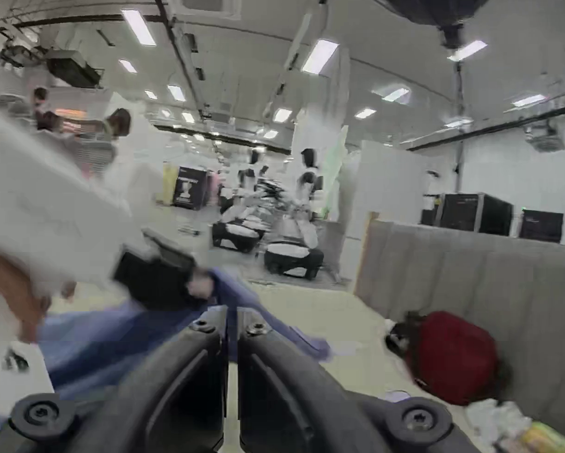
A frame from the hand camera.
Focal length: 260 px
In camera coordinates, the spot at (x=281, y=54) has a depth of 18.8 feet.
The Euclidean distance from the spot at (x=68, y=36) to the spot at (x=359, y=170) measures 25.9 feet.
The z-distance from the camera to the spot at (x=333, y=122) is 19.7 feet.
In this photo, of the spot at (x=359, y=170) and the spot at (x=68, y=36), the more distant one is the spot at (x=68, y=36).
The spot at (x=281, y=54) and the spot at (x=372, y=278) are 21.4 feet apart.
